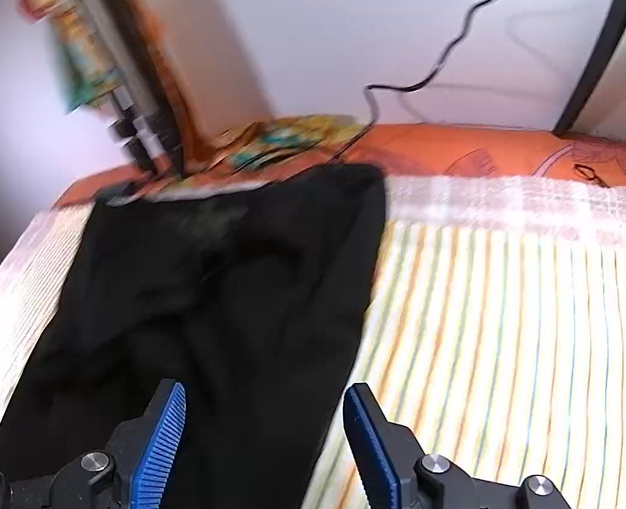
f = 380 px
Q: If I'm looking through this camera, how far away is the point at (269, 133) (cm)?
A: 34.1 centimetres
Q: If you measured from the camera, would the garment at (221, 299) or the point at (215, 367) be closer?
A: The point at (215, 367)
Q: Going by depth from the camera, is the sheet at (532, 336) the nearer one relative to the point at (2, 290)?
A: Yes
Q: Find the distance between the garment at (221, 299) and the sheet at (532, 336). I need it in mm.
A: 165 millimetres
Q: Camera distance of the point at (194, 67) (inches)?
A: 12.4 inches
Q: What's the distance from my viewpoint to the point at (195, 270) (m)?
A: 0.237 metres
